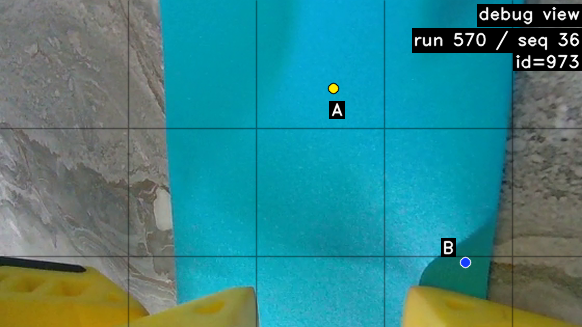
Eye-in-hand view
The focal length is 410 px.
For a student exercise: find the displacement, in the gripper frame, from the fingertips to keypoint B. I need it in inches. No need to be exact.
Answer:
1 to the right, 1 up, 0 back
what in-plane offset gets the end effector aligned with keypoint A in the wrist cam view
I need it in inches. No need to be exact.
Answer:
0 to the left, 2 up
